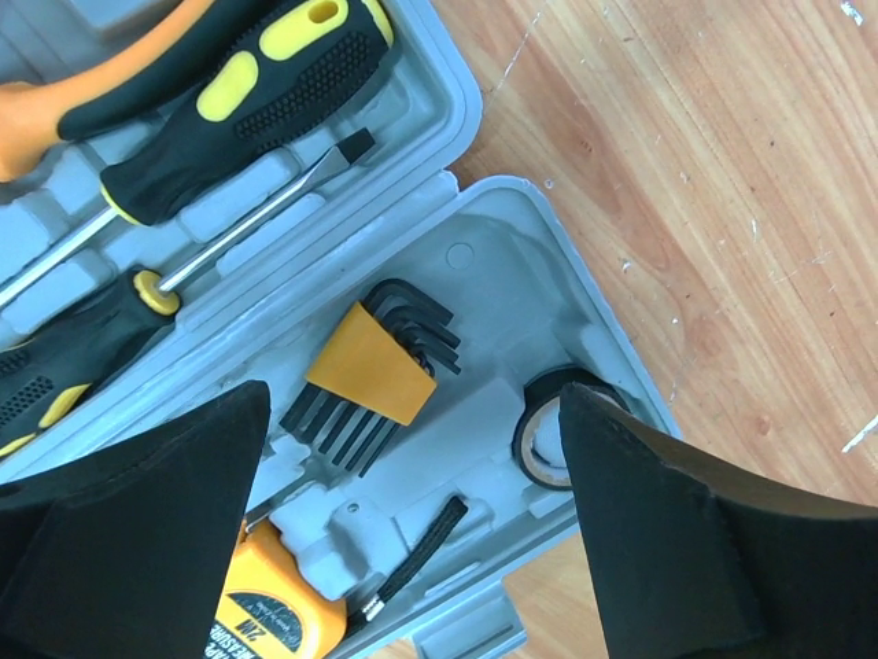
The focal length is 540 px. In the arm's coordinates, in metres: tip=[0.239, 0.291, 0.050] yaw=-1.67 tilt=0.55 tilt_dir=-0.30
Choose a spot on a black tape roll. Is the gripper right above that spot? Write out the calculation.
Black tape roll: at (538, 453)
Spot straight below the gripper: (407, 373)
Gap right in the image ≈ 0.045 m
Gap up in the image ≈ -0.036 m
Image right, in the arm's axes = (cos(yaw), sin(yaw)) = (cos(-1.67), sin(-1.67)) = (-0.099, -0.995)
Image up, in the arm's axes = (-sin(yaw), cos(yaw)) = (0.995, -0.099)
Move = gap right × image right + gap up × image up = 0.045 × (-0.099, -0.995) + (-0.036) × (0.995, -0.099) = (-0.040, -0.041) m
Goal = tip + move = (0.239, 0.291) + (-0.040, -0.041) = (0.199, 0.250) m
Length of the move = √((-0.040)² + (-0.041)²) = 0.057 m
Lined up (within 0.02 m)? 0.057 ≥ 0.02, so no
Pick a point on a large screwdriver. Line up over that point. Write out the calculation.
Large screwdriver: at (309, 55)
Spot straight below the gripper: (407, 373)
Gap right in the image ≈ -0.023 m
Gap up in the image ≈ 0.086 m
Image right, in the arm's axes = (cos(yaw), sin(yaw)) = (cos(-1.67), sin(-1.67)) = (-0.099, -0.995)
Image up, in the arm's axes = (-sin(yaw), cos(yaw)) = (0.995, -0.099)
Move = gap right × image right + gap up × image up = -0.023 × (-0.099, -0.995) + 0.086 × (0.995, -0.099) = (0.088, 0.014) m
Goal = tip + move = (0.239, 0.291) + (0.088, 0.014) = (0.327, 0.305) m
Length of the move = √(0.088² + 0.014²) = 0.089 m
Lined up to begin with (within 0.02 m)? 0.089 ≥ 0.02, so no
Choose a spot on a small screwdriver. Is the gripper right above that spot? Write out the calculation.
Small screwdriver: at (89, 343)
Spot straight below the gripper: (407, 373)
Gap right in the image ≈ -0.089 m
Gap up in the image ≈ 0.015 m
Image right, in the arm's axes = (cos(yaw), sin(yaw)) = (cos(-1.67), sin(-1.67)) = (-0.099, -0.995)
Image up, in the arm's axes = (-sin(yaw), cos(yaw)) = (0.995, -0.099)
Move = gap right × image right + gap up × image up = -0.089 × (-0.099, -0.995) + 0.015 × (0.995, -0.099) = (0.024, 0.087) m
Goal = tip + move = (0.239, 0.291) + (0.024, 0.087) = (0.263, 0.378) m
Length of the move = √(0.024² + 0.087²) = 0.090 m
Lined up (within 0.02 m)? 0.090 ≥ 0.02, so no
